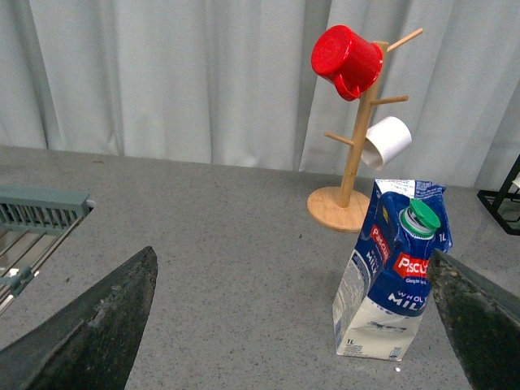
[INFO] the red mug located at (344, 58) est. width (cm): 9.4
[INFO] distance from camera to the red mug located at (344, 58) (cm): 40.0
